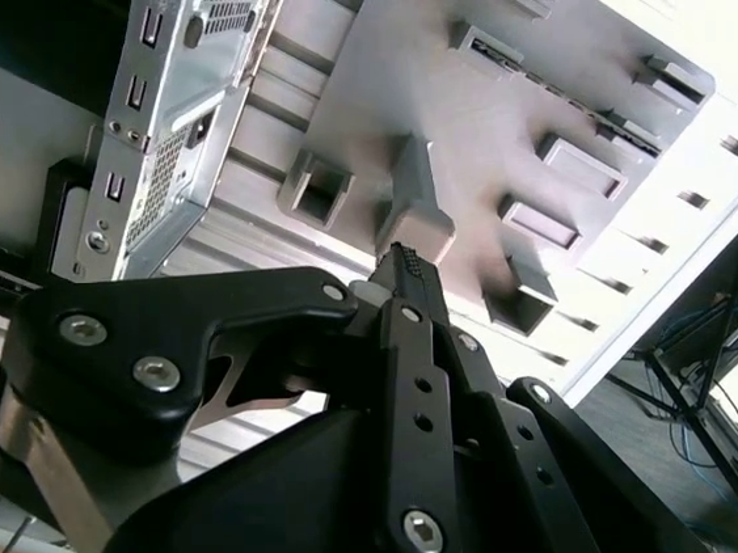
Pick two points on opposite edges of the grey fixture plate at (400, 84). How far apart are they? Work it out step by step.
Real size ≈ 21.6 cm
Opposite edges: (338, 58), (629, 196)
Size in pixels = √((629 - 338)² + (196 - 58)²) = 322 px
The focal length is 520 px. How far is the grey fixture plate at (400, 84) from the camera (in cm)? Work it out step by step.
Depth = focal length · real size / size in pixels = 520 · 21.6 / 322 = 34.9 cm
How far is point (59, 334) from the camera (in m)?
0.074
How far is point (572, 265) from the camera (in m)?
0.386
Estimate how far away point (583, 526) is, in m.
0.079
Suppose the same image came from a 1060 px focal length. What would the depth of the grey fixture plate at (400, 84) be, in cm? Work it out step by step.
Depth = focal length · real size / size in pixels = 1060 · 21.6 / 322 = 71.1 cm
